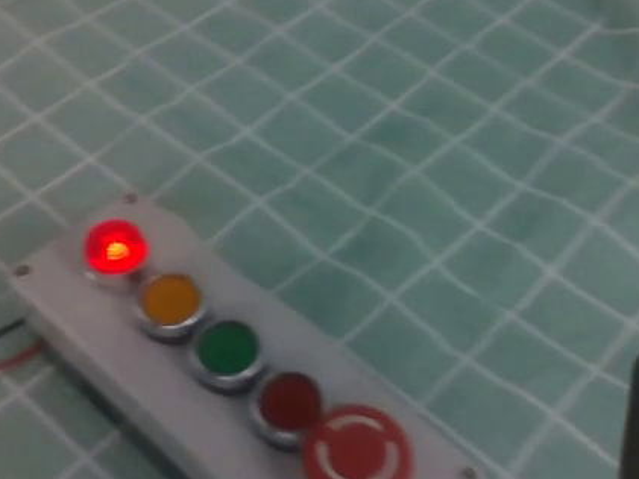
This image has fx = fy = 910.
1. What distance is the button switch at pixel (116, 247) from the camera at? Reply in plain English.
0.401 m or so.
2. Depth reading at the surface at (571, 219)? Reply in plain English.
Maybe 0.503 m.
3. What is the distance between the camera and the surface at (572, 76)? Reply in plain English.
0.582 m from the camera.
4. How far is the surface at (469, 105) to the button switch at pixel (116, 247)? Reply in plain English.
It's about 0.258 m.
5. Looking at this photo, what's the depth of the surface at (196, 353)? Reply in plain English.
The camera is 0.368 m from the surface at (196, 353).
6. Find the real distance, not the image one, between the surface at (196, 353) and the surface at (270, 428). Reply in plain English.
Best guess: 0.045 m.
